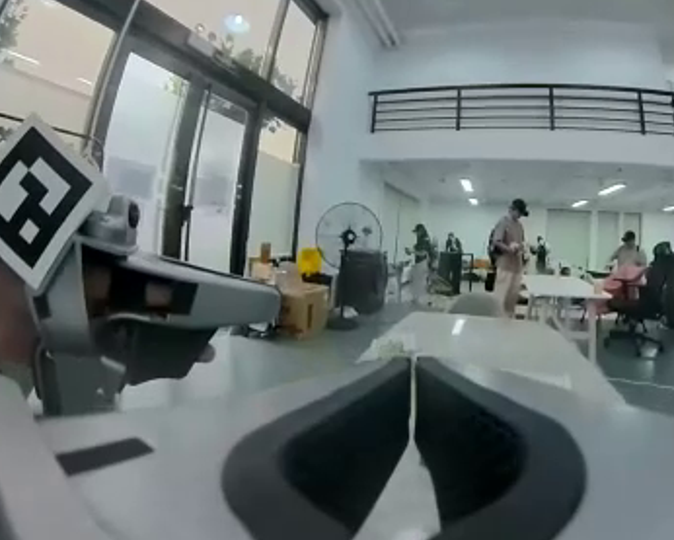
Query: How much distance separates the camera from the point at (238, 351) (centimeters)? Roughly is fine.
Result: 269 centimeters.
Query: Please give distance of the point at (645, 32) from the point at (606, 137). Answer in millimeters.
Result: 2376 millimeters.
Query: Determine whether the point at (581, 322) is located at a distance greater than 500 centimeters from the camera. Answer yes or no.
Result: No.
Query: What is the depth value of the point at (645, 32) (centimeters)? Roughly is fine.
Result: 209 centimeters.
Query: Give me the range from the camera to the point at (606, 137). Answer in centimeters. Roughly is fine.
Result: 280 centimeters.
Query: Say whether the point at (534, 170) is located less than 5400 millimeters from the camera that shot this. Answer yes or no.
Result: Yes.
